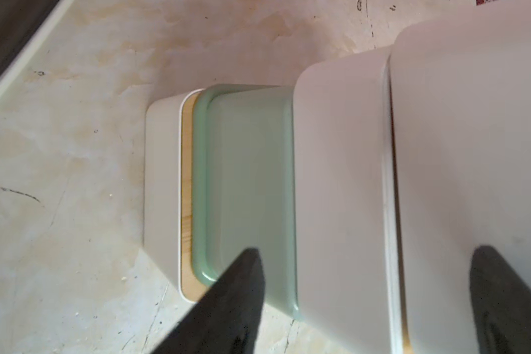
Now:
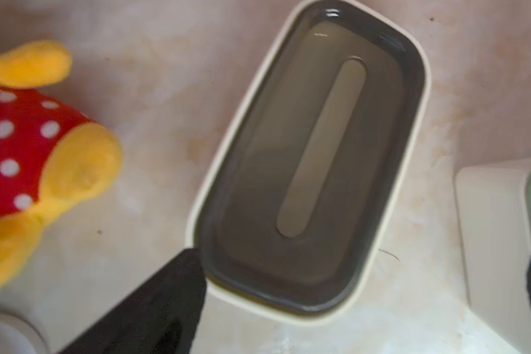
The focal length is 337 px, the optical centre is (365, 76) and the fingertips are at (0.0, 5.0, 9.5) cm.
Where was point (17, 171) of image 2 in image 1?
out of view
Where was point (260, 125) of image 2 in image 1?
out of view
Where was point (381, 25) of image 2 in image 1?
out of view
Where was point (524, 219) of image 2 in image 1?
[181, 140]
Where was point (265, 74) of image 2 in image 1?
out of view
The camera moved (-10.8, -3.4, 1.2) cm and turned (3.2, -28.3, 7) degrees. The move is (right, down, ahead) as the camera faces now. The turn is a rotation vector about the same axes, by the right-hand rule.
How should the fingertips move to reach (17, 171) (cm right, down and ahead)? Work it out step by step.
In image 1: out of view, so can't triangulate
Depth by eye ≈ 18.6 cm
Right of the camera ≈ -19.4 cm
Down from the camera ≈ 4.9 cm
From the fingertips = (right, down, depth) − fingertips = (-19.4, 4.9, 18.6) − (0.0, 5.0, 9.5) = (-19.4, -0.1, 9.1) cm
Would the fingertips close on that exact spot? no
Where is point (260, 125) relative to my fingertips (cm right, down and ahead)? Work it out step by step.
In image 1: out of view, so can't triangulate
Depth by eye ≈ 21.7 cm
Right of the camera ≈ -6.8 cm
Down from the camera ≈ 2.9 cm
From the fingertips = (right, down, depth) − fingertips = (-6.8, 2.9, 21.7) − (0.0, 5.0, 9.5) = (-6.8, -2.1, 12.2) cm
Would the fingertips close on that exact spot? no
